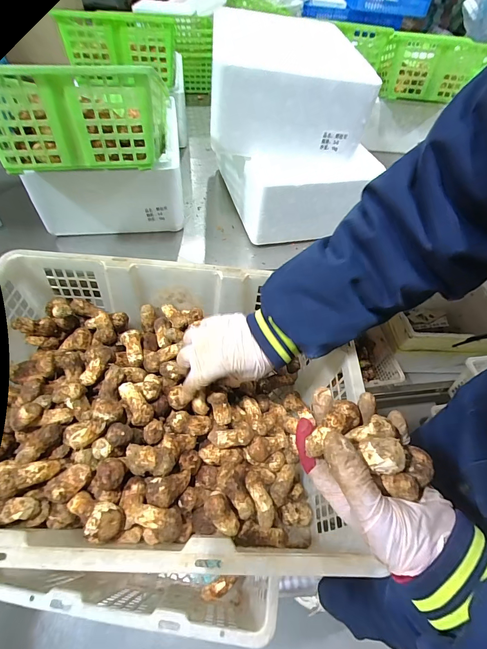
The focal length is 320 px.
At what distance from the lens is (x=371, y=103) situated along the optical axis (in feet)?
1.455

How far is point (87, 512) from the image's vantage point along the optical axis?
320 millimetres

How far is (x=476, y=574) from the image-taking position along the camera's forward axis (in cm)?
20.3

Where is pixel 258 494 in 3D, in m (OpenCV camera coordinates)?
(0.018, 0.207, 0.391)

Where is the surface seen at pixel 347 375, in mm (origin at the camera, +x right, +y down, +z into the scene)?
(125, 62, 385)

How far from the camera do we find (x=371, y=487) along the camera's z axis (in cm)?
22.6

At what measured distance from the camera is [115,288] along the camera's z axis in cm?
47.6

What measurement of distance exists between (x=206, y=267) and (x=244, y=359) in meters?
0.167

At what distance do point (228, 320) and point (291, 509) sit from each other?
0.826ft

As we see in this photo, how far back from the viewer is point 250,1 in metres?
0.896

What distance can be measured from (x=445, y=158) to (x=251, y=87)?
281 millimetres

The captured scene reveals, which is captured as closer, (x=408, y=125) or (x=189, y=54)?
(x=408, y=125)

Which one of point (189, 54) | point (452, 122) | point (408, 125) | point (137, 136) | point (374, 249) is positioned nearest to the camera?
point (452, 122)

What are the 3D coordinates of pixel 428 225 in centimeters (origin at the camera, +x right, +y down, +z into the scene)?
(16.3, -8.7, 28.3)

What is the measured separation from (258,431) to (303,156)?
0.417 meters

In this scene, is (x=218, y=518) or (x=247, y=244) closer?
(x=218, y=518)

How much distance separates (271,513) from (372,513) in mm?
199

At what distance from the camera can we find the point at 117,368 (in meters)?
0.401

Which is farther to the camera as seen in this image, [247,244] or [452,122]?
[247,244]

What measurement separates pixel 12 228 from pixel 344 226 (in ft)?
5.759

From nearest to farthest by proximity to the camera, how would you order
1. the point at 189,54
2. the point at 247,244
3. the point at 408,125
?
the point at 247,244 < the point at 408,125 < the point at 189,54

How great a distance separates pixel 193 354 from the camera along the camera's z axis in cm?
38.0

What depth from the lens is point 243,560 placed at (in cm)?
25.5
